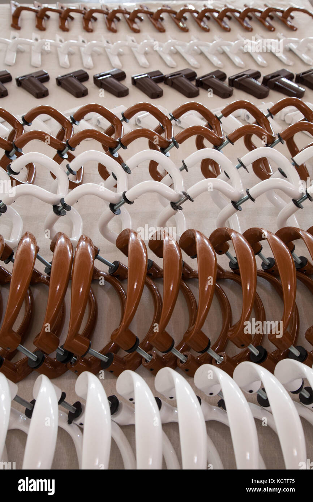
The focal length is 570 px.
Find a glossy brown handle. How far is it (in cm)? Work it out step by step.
Pixel: (80, 294)
Opposite edges: (74, 353), (85, 235)
Size in pixels = sqrt((85 - 74)**2 + (353 - 235)**2) = 119 px
Real size ~ 12.3 cm
Distance = focal length * real size / size in pixels = 570 * 12.3 / 119 = 58.9 cm
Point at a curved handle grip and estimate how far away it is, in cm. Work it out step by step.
Pixel: (133, 284)
Opposite edges: (126, 350), (135, 232)
Size in pixels = sqrt((135 - 126)**2 + (350 - 232)**2) = 118 px
Real size ~ 12.5 cm
Distance = focal length * real size / size in pixels = 570 * 12.5 / 118 = 60.4 cm
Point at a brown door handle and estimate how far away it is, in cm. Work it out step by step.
Pixel: (284, 275)
Opposite edges: (267, 230), (291, 343)
Size in pixels = sqrt((291 - 267)**2 + (343 - 230)**2) = 116 px
Real size ~ 12.5 cm
Distance = focal length * real size / size in pixels = 570 * 12.5 / 116 = 61.4 cm
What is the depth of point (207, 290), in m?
0.590
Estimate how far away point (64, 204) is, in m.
0.715
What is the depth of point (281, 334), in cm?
60.4
